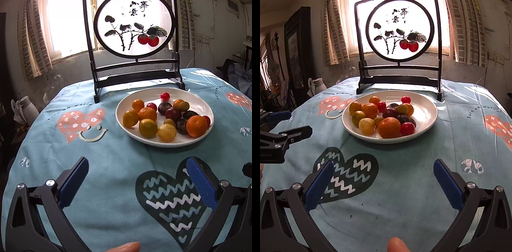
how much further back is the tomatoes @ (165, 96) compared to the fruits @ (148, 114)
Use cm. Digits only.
8.4
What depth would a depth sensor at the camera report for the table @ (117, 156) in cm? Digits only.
24.5
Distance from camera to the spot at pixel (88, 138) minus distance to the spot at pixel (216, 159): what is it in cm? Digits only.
9.7
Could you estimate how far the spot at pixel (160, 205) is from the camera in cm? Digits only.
15.8
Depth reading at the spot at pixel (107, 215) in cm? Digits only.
15.5
